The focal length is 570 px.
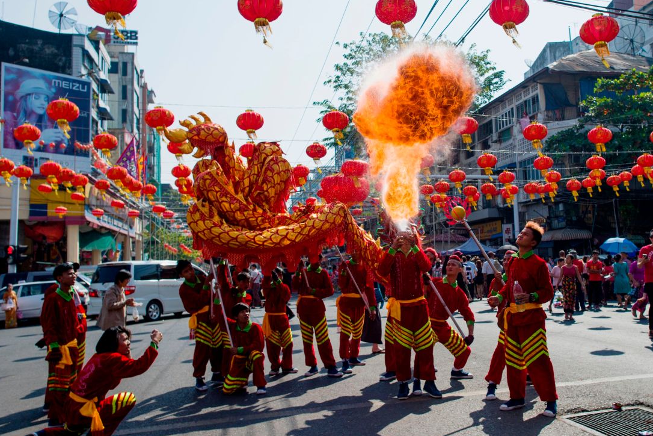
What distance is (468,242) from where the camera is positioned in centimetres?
2733

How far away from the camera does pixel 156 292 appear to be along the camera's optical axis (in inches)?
693

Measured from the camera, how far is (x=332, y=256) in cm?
3661

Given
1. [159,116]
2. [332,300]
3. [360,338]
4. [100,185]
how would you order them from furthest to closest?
1. [332,300]
2. [100,185]
3. [159,116]
4. [360,338]

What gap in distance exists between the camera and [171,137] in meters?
6.77

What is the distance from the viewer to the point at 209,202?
21.1 feet

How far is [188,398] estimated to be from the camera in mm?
6878

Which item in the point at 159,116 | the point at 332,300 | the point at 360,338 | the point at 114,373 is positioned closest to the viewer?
the point at 114,373

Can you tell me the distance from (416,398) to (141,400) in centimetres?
333

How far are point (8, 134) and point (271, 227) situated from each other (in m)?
20.6

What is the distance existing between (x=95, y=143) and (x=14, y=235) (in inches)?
467

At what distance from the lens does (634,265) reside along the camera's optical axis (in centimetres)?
1401

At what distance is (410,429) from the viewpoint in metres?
5.08

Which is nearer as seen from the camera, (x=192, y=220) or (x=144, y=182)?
(x=192, y=220)

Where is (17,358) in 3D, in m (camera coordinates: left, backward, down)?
(6.00, -11.06, 2.72)

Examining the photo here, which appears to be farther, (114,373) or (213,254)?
(213,254)

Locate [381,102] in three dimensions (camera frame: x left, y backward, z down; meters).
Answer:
(-0.68, -7.05, -1.44)

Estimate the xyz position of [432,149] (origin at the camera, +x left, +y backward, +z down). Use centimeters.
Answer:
(-148, -792, -96)

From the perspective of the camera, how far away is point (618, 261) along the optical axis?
15.8m

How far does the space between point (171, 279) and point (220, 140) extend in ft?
40.2

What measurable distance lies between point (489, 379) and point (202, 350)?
359cm

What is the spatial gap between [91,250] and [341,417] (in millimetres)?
31334

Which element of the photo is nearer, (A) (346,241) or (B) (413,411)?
(B) (413,411)
